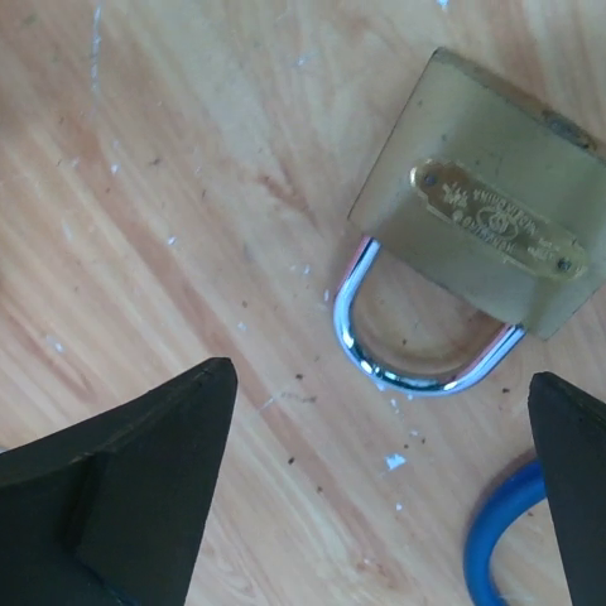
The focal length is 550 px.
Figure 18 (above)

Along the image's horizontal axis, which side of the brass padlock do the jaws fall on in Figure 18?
Left
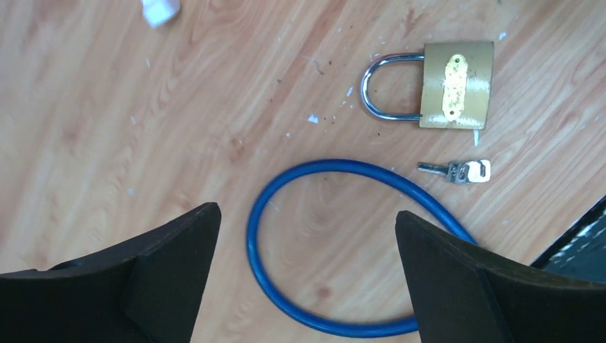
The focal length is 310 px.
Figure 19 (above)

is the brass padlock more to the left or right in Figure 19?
Right
